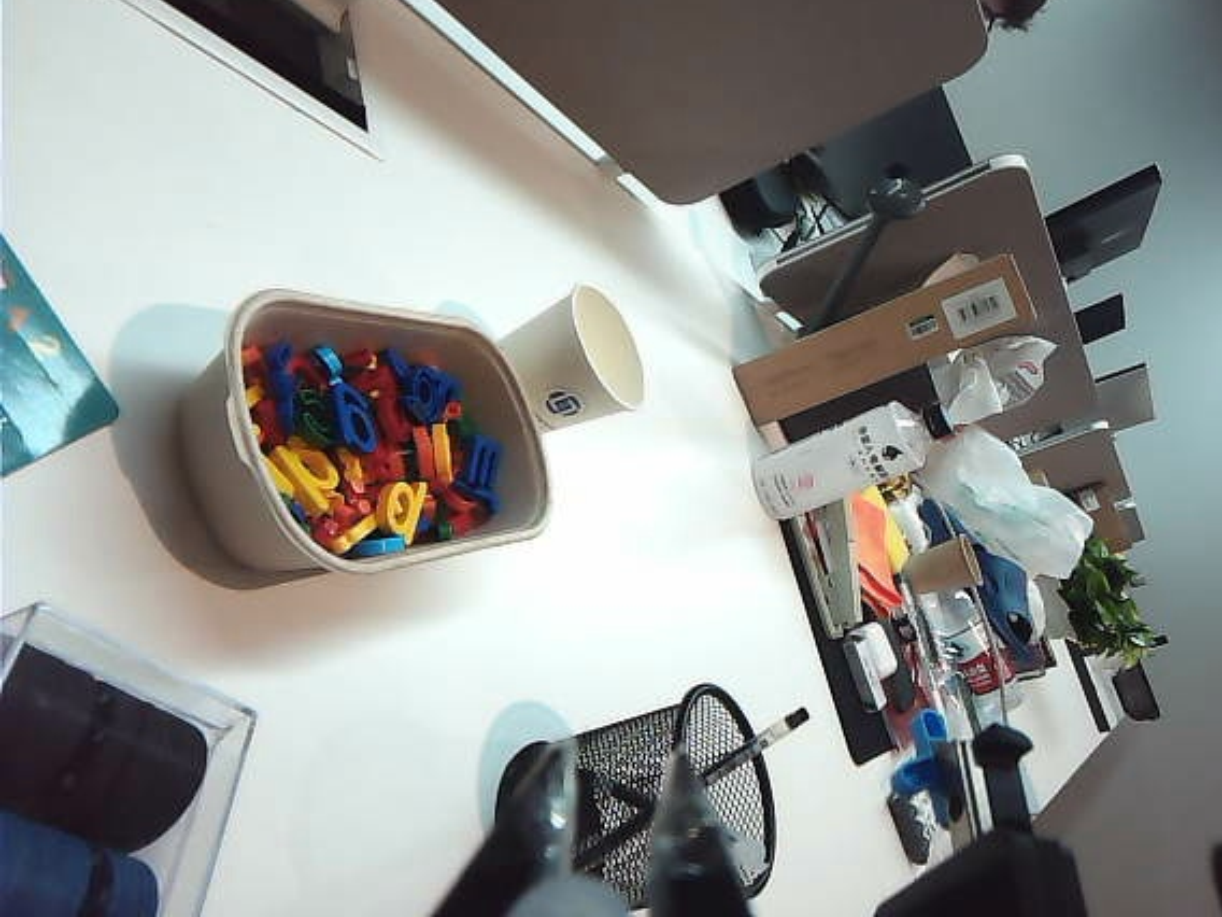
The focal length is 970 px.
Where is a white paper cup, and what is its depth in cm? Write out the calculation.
Position in the image: (575, 358)
Edge pixels: (549, 307), (601, 415)
Size in pixels = sqrt((601 - 549)^2 + (415 - 307)^2) = 120 px
Actual size ≈ 6.4 cm
Depth = focal length * actual size / size in pixels = 970 * 6.4 / 120 = 51.7 cm
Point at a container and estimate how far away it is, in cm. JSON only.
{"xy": [250, 519], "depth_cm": 33.8}
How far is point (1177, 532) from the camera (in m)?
3.96
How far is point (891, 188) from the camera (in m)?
0.94
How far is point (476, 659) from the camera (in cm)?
46.8
